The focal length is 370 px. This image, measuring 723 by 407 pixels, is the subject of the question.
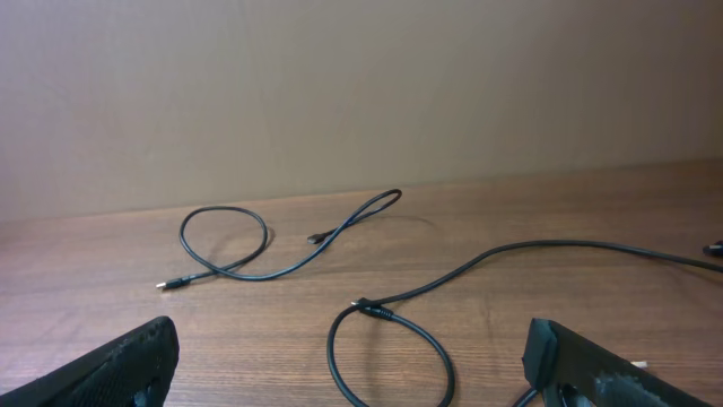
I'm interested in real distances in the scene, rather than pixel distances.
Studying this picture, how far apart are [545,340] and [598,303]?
1.005ft

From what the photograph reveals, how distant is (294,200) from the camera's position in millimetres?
643

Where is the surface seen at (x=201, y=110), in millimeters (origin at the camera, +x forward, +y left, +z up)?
(609, 261, 155)

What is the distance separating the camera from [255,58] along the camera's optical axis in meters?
0.563

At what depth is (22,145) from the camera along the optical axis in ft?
2.203

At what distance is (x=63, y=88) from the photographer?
24.19 inches

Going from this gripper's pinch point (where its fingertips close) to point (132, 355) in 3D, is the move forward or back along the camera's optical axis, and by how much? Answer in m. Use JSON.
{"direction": "back", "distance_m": 0.019}

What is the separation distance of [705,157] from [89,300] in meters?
0.901

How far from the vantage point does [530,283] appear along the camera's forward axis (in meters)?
0.370

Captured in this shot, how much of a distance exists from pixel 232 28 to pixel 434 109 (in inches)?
12.99

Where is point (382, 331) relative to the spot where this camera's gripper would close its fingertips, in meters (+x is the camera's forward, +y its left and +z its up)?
(0.246, -0.023, -0.085)

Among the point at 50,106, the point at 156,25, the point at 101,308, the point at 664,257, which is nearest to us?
the point at 664,257

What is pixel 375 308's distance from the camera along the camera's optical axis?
36.2 cm

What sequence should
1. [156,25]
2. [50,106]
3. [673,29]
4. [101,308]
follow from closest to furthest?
[101,308]
[673,29]
[156,25]
[50,106]

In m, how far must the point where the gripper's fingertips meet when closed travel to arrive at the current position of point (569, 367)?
0.049

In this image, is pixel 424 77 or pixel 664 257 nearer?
pixel 664 257

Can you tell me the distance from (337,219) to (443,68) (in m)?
0.276

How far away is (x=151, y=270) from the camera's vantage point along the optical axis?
49.9 cm

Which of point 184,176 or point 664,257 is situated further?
point 184,176

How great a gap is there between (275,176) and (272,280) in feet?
0.852

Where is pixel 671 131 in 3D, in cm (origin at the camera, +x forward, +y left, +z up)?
(54.9, -47.5, 10.8)

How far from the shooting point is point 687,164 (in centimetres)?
55.0

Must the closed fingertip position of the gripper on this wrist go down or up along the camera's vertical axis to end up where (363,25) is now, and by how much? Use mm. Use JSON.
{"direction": "up", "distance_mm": 291}

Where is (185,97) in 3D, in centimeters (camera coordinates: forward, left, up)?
(60.2, 28.4, 17.3)

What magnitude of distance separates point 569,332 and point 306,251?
0.422 metres

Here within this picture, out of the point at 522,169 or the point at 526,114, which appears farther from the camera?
the point at 522,169

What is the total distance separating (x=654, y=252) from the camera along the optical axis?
1.248 feet
